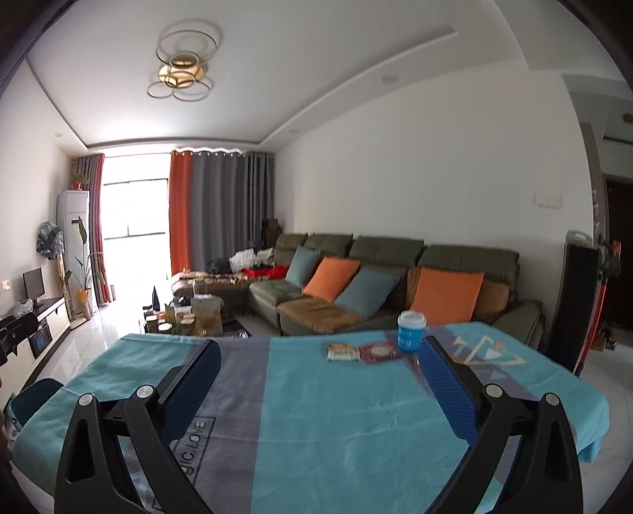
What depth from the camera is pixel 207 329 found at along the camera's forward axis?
115.4cm

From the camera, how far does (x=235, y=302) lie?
246.9cm

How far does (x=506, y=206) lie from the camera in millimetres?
1195

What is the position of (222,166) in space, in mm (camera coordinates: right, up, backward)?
(-1580, 1756, -3471)

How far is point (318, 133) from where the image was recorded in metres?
2.87

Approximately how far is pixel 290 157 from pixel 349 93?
1720 mm

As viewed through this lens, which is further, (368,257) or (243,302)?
(243,302)

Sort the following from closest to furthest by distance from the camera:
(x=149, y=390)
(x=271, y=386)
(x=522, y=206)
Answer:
(x=149, y=390) → (x=271, y=386) → (x=522, y=206)

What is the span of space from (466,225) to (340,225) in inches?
56.67

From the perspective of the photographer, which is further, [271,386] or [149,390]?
[271,386]

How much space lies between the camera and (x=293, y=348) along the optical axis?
48.1 cm

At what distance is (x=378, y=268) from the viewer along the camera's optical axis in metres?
1.82

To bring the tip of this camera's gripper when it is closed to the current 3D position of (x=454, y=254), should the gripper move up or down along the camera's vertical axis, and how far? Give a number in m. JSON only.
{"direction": "up", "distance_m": 0.163}

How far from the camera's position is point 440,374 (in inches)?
3.27

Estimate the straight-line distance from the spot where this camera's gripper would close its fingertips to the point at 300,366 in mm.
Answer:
319

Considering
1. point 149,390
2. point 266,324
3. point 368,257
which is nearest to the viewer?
point 149,390

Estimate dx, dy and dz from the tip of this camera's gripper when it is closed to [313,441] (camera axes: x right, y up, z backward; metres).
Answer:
(-0.007, -0.166, -0.114)

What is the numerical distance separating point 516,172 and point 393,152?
45.46 inches

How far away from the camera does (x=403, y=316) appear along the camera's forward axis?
473mm

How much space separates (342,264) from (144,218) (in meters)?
3.27

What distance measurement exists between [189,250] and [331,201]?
231.8cm

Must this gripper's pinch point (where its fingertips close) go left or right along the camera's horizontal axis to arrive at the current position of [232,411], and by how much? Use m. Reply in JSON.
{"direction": "left", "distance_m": 0.122}

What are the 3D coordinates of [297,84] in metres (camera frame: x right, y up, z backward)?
(-0.214, 1.890, -1.863)

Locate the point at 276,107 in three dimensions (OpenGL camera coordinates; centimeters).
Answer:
(-50.4, 197.3, -235.8)

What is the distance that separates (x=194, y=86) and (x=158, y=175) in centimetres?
204.8

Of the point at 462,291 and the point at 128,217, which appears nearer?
the point at 462,291

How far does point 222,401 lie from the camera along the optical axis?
0.30 m
